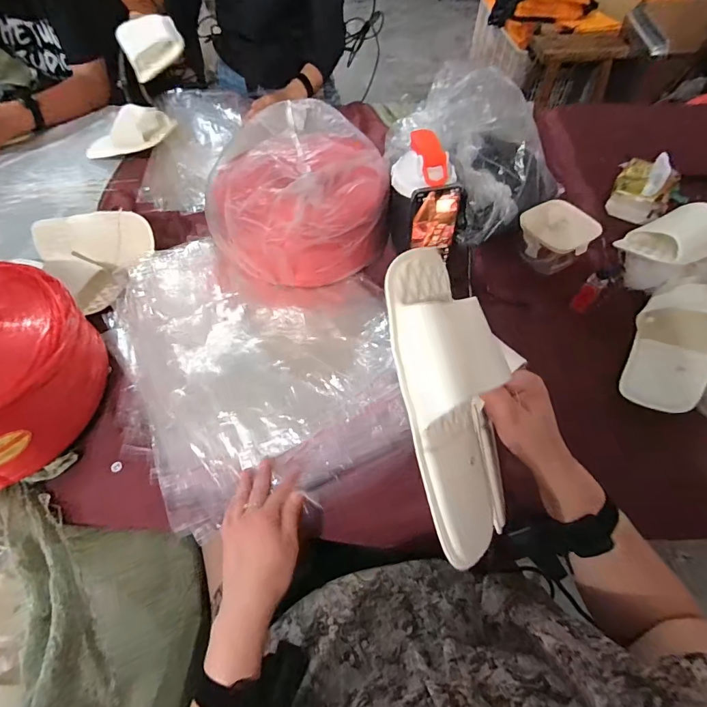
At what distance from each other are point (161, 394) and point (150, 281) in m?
0.195

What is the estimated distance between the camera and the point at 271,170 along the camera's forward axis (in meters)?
0.592

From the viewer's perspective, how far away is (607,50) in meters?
1.942

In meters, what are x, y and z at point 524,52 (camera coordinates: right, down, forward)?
(0.887, -1.560, 2.093)

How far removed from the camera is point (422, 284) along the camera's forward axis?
356 millimetres

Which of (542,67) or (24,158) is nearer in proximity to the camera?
(24,158)

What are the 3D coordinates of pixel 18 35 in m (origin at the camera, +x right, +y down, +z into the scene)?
(-0.931, -0.885, 1.122)

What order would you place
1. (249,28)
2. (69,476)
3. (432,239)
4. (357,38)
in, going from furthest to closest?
(357,38) > (249,28) > (432,239) > (69,476)

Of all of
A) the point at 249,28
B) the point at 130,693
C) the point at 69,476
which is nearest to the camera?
the point at 130,693

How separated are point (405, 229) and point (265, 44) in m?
0.902

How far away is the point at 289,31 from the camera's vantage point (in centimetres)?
111.5

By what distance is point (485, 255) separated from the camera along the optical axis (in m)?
0.728

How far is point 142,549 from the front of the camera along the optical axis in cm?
56.3

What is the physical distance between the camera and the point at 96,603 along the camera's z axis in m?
0.486

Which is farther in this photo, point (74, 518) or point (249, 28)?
point (249, 28)

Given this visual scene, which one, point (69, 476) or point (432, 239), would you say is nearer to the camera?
point (69, 476)

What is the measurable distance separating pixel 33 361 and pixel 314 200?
399 millimetres

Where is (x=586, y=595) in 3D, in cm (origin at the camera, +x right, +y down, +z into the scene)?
(24.2, 25.1, 41.8)

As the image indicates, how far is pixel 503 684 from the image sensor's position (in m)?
0.286

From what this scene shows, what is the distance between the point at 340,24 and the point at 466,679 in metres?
1.405

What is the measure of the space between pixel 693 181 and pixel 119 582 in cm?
161.3

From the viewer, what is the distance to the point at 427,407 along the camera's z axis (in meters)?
0.321

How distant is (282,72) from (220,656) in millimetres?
1380
